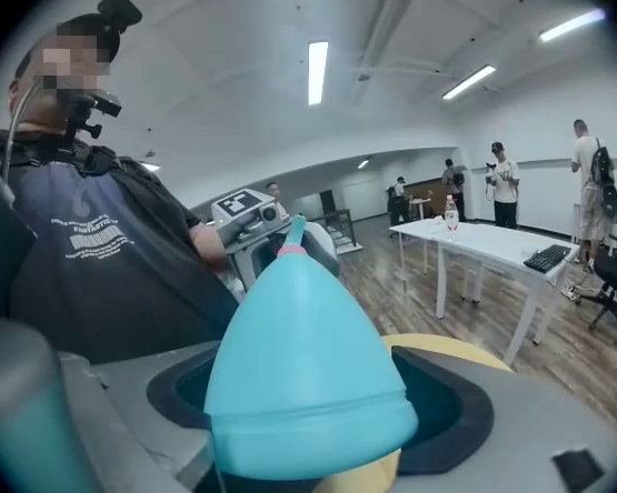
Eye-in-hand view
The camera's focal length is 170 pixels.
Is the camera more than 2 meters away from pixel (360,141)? yes
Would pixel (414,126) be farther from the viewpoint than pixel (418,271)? yes
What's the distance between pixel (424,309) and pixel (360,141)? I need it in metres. 4.00 meters
